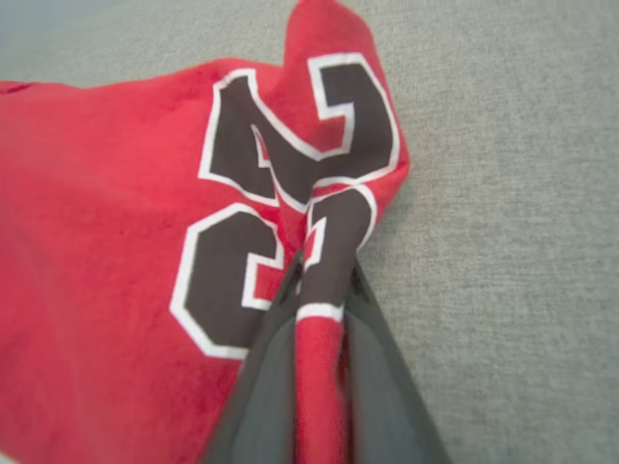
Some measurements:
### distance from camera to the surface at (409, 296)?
9.9 cm

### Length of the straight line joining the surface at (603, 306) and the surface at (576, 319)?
0.9 cm

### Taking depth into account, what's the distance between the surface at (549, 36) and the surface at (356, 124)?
11.4 cm

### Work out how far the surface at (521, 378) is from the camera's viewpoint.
8.3 cm

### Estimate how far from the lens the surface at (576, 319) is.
8.5 cm

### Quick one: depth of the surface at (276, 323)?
7.3 cm

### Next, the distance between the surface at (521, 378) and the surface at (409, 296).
3.6 cm

